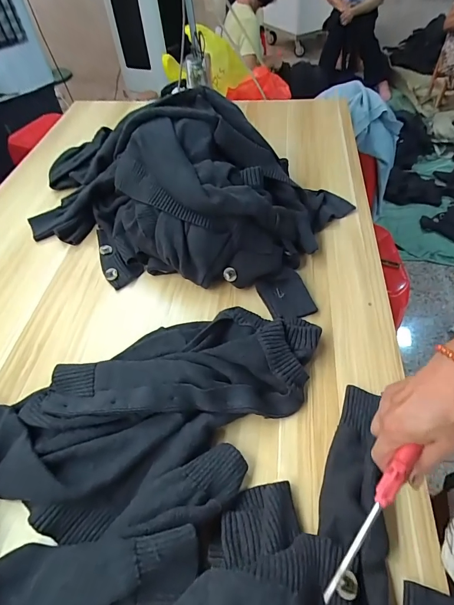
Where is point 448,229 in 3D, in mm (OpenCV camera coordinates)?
(1105, -365, 1740)

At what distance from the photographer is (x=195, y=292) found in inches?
27.25

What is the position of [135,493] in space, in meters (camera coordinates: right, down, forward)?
(-0.120, 0.250, 0.456)

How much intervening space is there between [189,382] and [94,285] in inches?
13.53

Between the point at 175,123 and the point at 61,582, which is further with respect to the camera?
the point at 175,123

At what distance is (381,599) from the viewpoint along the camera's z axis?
388 millimetres

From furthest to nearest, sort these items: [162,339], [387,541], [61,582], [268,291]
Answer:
[268,291], [162,339], [387,541], [61,582]

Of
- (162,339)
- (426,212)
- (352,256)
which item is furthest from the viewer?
(426,212)

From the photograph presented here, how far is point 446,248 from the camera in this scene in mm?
1660

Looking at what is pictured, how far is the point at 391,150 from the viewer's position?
56.57 inches

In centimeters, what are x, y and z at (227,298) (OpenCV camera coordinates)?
(0.1, -0.9, 67.6)

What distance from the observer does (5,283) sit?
743mm

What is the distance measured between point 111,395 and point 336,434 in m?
0.326

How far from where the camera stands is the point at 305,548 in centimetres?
39.7

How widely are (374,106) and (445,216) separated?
77.9cm

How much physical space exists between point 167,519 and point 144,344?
0.257 m

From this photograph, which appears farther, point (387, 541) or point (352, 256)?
point (352, 256)

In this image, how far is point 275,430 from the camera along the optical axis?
1.719 ft

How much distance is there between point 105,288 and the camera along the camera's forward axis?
0.717 metres

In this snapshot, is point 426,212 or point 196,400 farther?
point 426,212

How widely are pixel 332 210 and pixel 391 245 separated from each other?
326 millimetres

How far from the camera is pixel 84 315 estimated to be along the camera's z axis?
0.690 meters

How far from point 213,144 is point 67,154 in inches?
19.16
